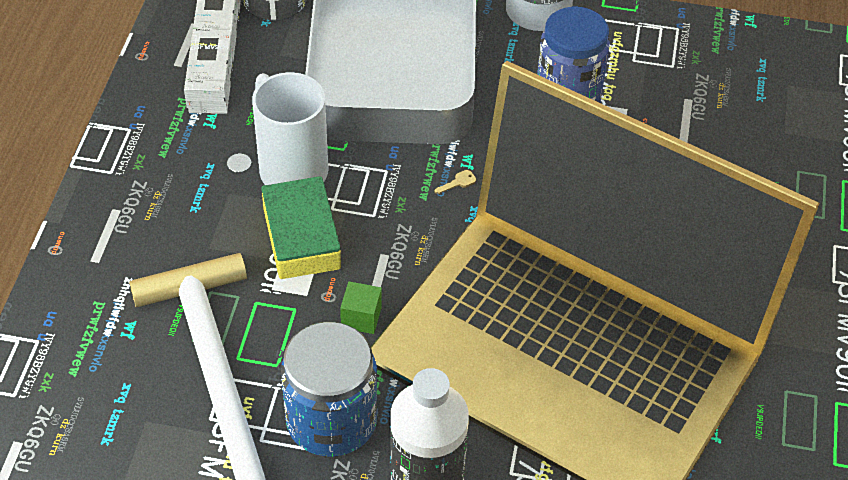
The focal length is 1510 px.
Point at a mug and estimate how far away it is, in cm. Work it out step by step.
Position in the image: (293, 140)
Edges: (286, 73), (294, 179)
Apparent span = √((294 - 286)² + (179 - 73)²) = 106 px
Actual span ≈ 10.7 cm
Depth = focal length × actual span / apparent span = 1510 × 10.7 / 106 = 152.4 cm
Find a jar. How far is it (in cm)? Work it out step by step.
Position in the image: (329, 389)
Edges: (329, 322), (329, 455)
Apparent span = 455 - 322 = 133 px
Actual span ≈ 12.2 cm
Depth = focal length × actual span / apparent span = 1510 × 12.2 / 133 = 138.5 cm
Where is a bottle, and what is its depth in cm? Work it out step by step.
Position in the image: (429, 430)
Edges: (391, 424), (467, 424)
Apparent span = 467 - 391 = 76 px
Actual span ≈ 6.3 cm
Depth = focal length × actual span / apparent span = 1510 × 6.3 / 76 = 125.2 cm
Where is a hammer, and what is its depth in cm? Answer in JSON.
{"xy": [209, 347], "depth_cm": 140.5}
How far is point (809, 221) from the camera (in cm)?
130.8
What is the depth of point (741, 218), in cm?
134.6
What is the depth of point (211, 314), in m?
1.44
